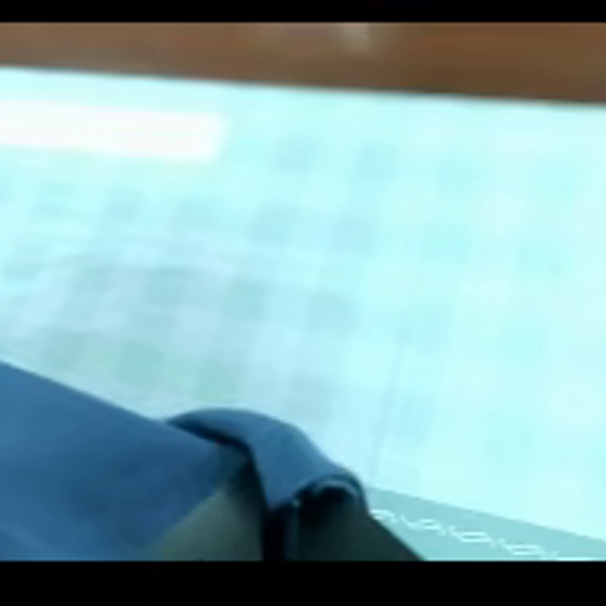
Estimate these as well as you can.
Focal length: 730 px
Is the spot at (x=578, y=270) or the spot at (x=328, y=107) the nearer one?
the spot at (x=578, y=270)
What depth does the camera see the spot at (x=49, y=270) at?
0.689 m
How far does the camera sit from the spot at (x=421, y=354)?
0.595 m
i need the depth for the spot at (x=434, y=325)
0.603 m
Estimate the camera's range to the spot at (x=293, y=367).
0.610 m
